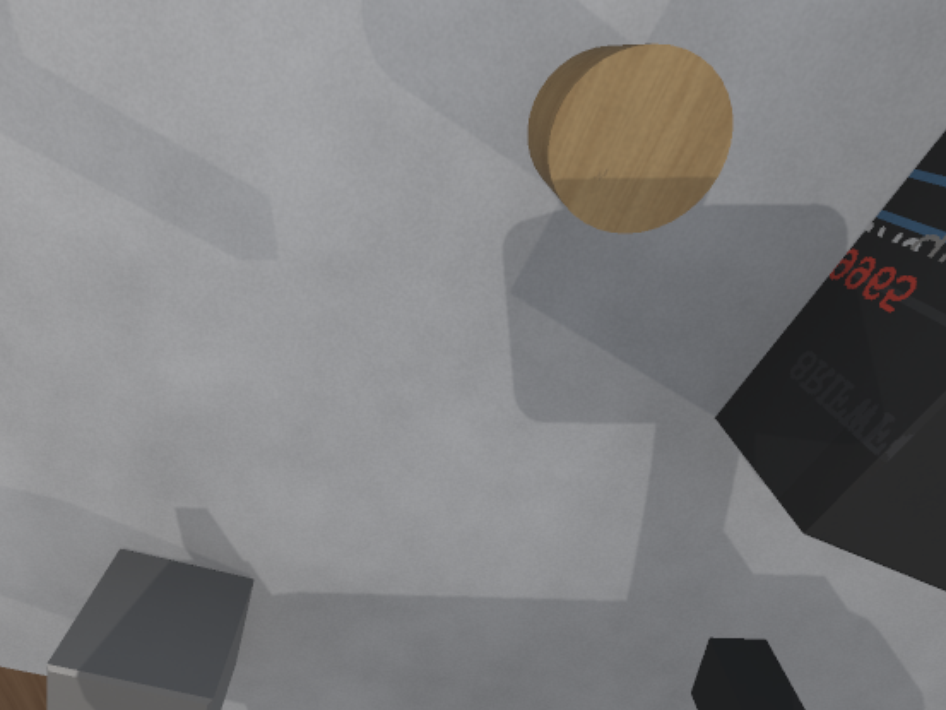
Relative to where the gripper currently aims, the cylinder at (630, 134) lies 4.3 centimeters right and 6.6 centimeters up.
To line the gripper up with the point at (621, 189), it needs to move 4.3 centimeters right.
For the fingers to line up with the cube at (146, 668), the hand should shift 4.7 centimeters left.
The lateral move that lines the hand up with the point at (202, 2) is 2.5 centimeters left.
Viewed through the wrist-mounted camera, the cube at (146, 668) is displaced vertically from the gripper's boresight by 4.5 centimeters down.
